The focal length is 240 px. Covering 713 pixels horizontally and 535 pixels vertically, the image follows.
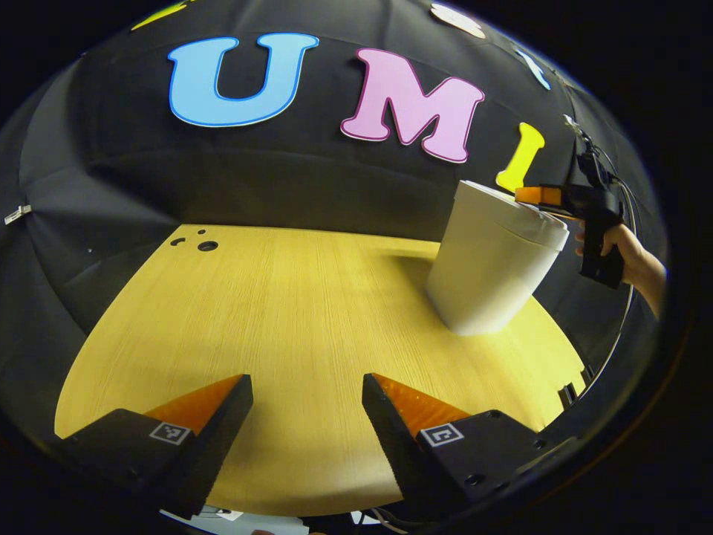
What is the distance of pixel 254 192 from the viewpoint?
20.30 inches

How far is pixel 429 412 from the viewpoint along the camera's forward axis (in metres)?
0.10

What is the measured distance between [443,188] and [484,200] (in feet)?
0.89

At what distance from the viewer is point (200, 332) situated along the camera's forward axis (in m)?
0.30

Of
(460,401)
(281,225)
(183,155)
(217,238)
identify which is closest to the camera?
(460,401)

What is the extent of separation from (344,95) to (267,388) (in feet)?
2.11

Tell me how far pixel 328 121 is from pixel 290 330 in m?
0.49

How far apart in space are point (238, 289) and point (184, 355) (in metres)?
0.19

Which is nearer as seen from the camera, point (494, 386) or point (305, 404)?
point (305, 404)

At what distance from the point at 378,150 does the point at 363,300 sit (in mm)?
396

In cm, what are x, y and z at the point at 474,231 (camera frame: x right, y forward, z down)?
(21.8, 39.1, -7.3)

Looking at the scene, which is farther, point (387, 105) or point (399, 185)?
point (399, 185)

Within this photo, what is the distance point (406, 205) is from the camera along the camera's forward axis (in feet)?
2.09

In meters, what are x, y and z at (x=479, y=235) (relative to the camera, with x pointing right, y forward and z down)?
(0.221, 0.380, -0.065)

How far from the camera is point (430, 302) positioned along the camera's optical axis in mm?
525

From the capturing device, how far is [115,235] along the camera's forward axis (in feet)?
1.24

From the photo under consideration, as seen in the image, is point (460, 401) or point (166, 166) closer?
point (460, 401)

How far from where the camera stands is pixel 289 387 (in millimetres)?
272

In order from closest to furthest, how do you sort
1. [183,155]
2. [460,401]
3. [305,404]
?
[305,404] < [460,401] < [183,155]

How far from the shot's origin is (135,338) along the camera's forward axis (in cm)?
23.6

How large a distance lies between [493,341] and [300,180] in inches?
24.05

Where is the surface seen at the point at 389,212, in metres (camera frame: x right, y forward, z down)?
(0.096, 0.645, -0.174)

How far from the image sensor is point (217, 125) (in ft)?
1.17
